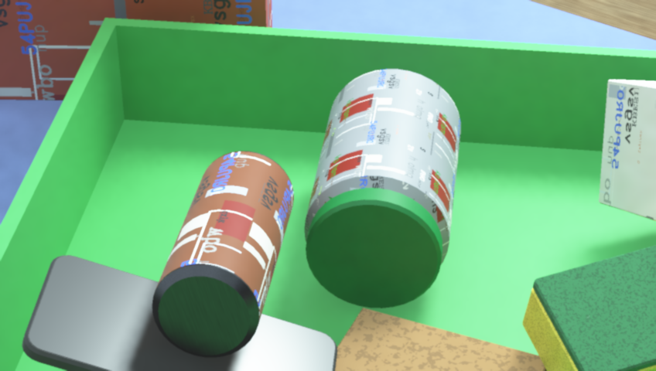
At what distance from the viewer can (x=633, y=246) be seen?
919 millimetres

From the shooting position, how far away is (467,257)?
2.986 ft

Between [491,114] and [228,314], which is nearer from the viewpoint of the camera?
[228,314]

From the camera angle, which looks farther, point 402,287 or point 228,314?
point 402,287

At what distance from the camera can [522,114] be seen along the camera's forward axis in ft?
3.261

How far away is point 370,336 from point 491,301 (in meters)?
0.092

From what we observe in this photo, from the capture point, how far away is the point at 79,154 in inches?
36.55

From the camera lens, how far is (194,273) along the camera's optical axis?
738 millimetres

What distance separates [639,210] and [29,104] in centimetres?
42.9

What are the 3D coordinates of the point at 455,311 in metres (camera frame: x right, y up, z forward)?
(0.072, -0.071, 0.870)

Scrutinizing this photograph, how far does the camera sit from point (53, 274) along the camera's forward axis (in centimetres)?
77.6

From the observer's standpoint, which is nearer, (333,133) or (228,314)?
(228,314)

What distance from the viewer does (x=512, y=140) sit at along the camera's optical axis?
1006 millimetres

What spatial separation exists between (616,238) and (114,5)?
36.0 cm

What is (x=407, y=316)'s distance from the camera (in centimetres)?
86.6

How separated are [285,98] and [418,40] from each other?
0.322 feet

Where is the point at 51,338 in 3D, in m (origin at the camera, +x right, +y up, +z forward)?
(-0.133, -0.074, 0.742)
